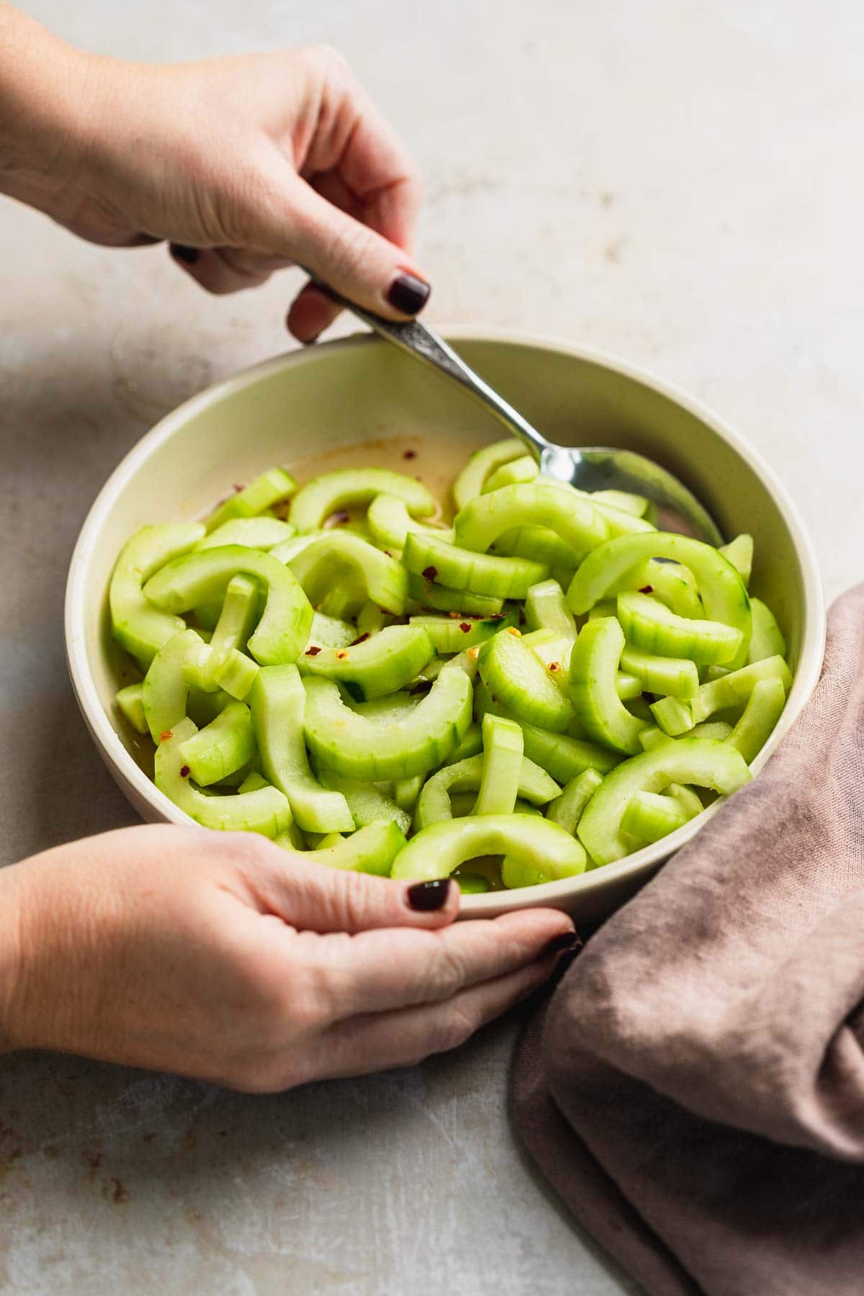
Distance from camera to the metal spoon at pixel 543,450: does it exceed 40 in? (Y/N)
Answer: N.
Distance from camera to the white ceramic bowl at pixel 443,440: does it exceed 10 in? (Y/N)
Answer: Y.
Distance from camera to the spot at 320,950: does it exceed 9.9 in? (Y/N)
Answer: Y.
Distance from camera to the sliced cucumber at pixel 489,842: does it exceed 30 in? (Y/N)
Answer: N.
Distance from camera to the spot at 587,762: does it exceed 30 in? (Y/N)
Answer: N.
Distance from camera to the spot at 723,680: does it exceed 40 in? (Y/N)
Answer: N.
